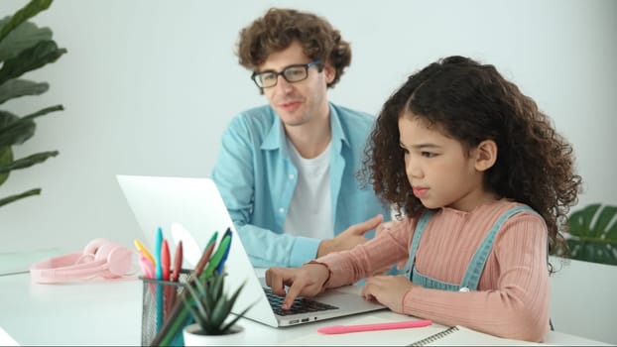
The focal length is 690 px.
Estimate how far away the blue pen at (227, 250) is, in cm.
84.3
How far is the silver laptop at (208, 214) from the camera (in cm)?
102.4
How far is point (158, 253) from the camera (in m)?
0.86
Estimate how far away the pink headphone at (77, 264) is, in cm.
145.4
